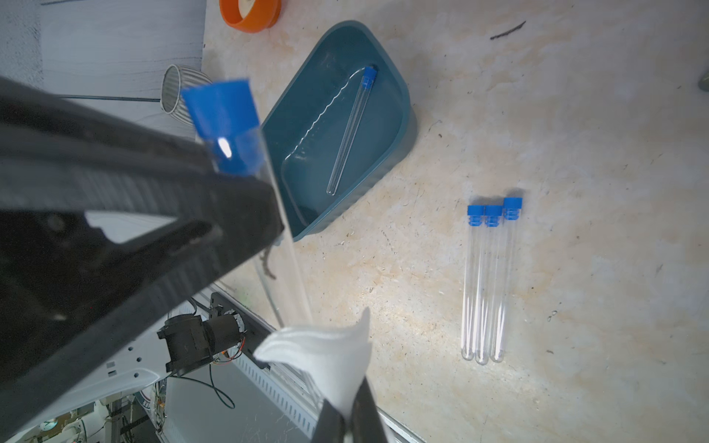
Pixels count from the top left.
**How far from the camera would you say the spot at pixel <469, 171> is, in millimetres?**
270 millimetres

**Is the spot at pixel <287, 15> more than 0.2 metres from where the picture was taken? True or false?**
true

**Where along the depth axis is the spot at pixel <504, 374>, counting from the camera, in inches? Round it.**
10 inches

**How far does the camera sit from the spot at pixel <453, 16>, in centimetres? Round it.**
27 centimetres

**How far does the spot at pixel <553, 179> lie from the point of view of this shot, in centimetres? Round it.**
23 centimetres

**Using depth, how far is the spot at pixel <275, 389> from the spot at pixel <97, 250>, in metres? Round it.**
0.46 metres

